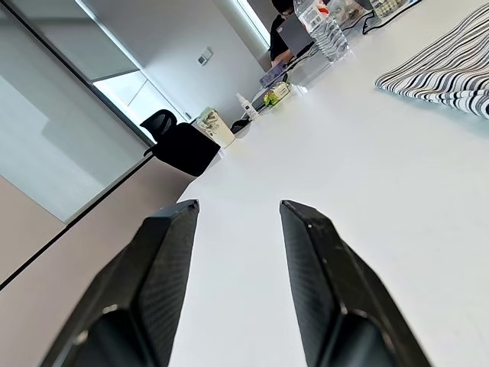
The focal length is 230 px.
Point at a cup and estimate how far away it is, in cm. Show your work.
Location: (216, 127)
Edges: (209, 135), (223, 121)
Size in pixels = √((223 − 209)² + (135 − 121)²) = 20 px
Real size ≈ 7.9 cm
Depth = focal length × real size / size in pixels = 230 × 7.9 / 20 = 90.8 cm
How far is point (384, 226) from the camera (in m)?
0.167
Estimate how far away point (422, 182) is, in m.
0.171
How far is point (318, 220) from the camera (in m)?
0.072
